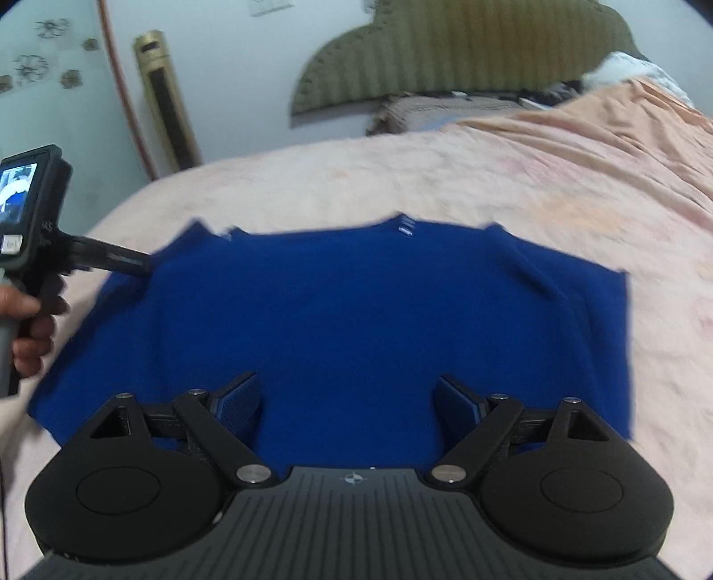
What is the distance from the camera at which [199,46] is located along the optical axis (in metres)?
0.969

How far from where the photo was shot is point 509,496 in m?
0.048

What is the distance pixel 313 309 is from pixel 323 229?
0.401ft

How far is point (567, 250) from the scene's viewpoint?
0.232 meters

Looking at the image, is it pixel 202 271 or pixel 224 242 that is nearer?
pixel 202 271

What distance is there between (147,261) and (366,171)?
0.299 meters

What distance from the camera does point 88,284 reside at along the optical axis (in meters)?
0.350

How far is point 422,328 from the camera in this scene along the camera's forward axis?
190 millimetres

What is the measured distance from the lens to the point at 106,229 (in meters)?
0.511

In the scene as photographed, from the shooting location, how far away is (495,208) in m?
0.297

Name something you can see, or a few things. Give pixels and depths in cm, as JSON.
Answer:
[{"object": "gold tower fan", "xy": [165, 98], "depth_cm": 90.6}, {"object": "peach bedsheet", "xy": [490, 188], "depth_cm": 33.5}, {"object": "small blue shirt", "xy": [357, 312], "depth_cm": 21.0}, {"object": "green headboard", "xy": [468, 49], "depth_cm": 100.1}]

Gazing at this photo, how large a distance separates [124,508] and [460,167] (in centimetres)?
44.9

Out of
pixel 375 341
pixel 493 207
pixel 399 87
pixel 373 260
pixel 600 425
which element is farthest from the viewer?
pixel 399 87

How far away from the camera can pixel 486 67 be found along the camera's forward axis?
3.439 ft

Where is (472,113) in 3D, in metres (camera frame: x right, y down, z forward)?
(0.339, -0.523, 0.794)

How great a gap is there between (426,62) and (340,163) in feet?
3.216

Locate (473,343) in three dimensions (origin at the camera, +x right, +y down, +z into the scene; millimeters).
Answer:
(67, 25, 174)

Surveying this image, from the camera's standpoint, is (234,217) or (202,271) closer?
(202,271)
